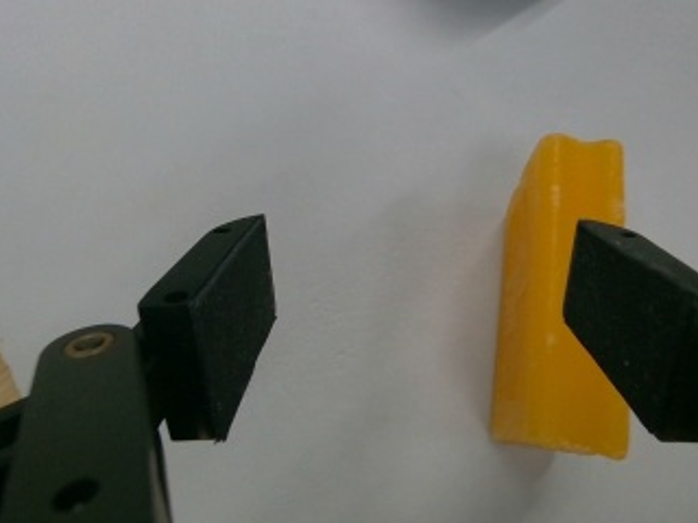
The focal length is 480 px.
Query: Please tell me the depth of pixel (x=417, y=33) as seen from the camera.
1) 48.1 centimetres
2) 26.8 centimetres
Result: 2
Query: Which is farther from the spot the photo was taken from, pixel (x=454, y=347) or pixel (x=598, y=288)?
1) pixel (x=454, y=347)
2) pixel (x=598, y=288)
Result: 1
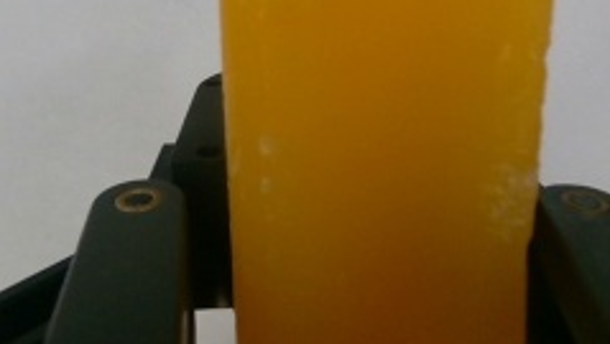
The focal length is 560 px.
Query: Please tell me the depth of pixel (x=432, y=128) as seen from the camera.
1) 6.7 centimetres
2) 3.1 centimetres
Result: 1
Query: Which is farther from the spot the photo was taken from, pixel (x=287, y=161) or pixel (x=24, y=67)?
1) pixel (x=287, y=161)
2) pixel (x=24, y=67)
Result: 2
